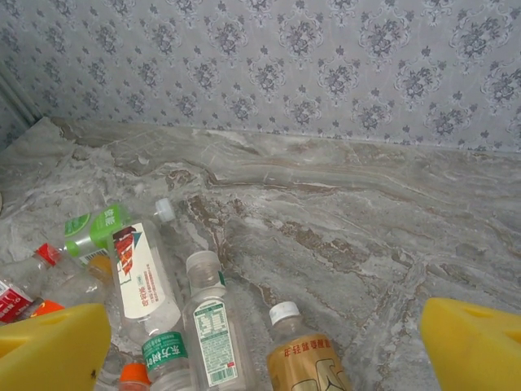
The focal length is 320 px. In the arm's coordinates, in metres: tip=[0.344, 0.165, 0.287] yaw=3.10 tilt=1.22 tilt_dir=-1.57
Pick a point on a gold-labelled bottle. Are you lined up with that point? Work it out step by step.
Gold-labelled bottle: at (310, 366)
Going straight down, the gripper lands: below the picture
Gap right in the picture ≈ 0.013 m
Gap up in the picture ≈ 0.043 m
Picture right, in the arm's axes = (cos(yaw), sin(yaw)) = (cos(3.10), sin(3.10)) = (-0.999, 0.042)
Picture up, in the arm's axes = (-sin(yaw), cos(yaw)) = (-0.042, -0.999)
Move = gap right · picture right + gap up · picture up = 0.013 · (-0.999, 0.042) + 0.043 · (-0.042, -0.999) = (-0.015, -0.042) m
Target = tip + move = (0.344, 0.165) + (-0.015, -0.042) = (0.329, 0.123) m
Distance to move = √((-0.015)² + (-0.042)²) = 0.045 m
Lined up (within 0.02 m)? 0.045 ≥ 0.02, so no
